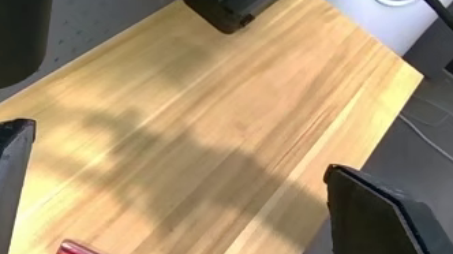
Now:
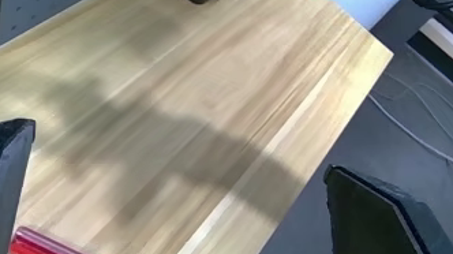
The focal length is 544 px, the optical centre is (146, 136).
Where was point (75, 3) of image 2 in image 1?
[112, 36]
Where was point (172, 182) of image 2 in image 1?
[206, 200]
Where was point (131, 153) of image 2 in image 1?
[167, 173]
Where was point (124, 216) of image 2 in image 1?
[162, 231]
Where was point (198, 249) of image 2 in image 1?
out of view
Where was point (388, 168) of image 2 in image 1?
[431, 195]
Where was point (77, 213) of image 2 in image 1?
[117, 228]
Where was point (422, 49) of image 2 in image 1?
out of view
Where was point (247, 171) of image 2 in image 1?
[279, 188]
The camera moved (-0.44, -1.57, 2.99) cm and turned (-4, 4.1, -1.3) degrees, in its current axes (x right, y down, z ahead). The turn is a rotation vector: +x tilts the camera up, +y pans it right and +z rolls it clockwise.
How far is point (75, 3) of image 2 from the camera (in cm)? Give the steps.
In image 1: (112, 36)
Lens distortion: small
Without the rotation = (112, 36) rotated by (4, -4.1, 1.3) degrees = (75, -6)
Shift in y = -6 - 3 = -9 px, too small to triangulate
Estimated depth: about 52.7 cm
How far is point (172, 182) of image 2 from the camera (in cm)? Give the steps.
In image 1: (206, 200)
Lens distortion: small
Without the rotation = (206, 200) rotated by (4, -4.1, 1.3) degrees = (166, 162)
Shift in y = 162 - 182 = -20 px
Pixels from centre = 162 - 136 = 26 px
Depth = (focal length * move down - pixels from centre * move ahead) / shift = (544 * (-1.57) - 26 * 2.99) / (-20) = (-854.08 - 77.74) / (-20) = -931.82 / (-20) = 46.6 cm
